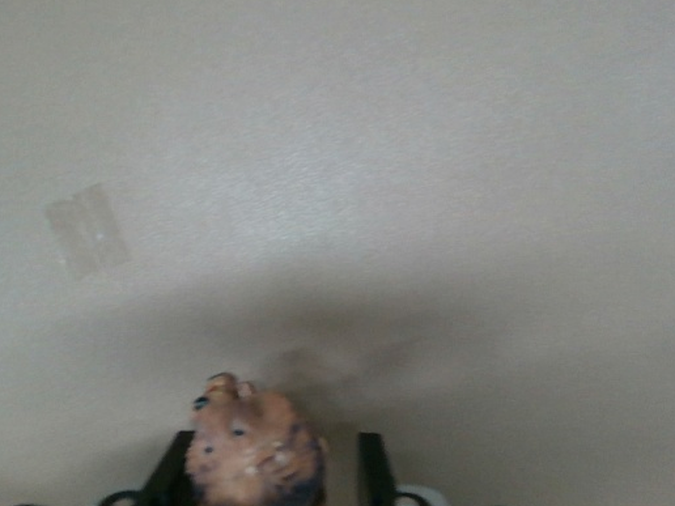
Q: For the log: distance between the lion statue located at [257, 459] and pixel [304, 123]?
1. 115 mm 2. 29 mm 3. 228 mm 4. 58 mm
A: 1.
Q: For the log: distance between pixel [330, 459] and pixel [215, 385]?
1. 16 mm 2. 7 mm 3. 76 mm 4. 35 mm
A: 3.
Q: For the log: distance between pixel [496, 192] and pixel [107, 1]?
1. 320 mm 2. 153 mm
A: 2.
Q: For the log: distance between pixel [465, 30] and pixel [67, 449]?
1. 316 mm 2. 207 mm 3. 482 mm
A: 2.
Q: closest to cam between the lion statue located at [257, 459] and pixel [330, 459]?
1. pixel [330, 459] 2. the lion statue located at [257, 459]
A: 2.
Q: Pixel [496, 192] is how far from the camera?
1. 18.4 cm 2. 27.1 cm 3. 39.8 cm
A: 1.
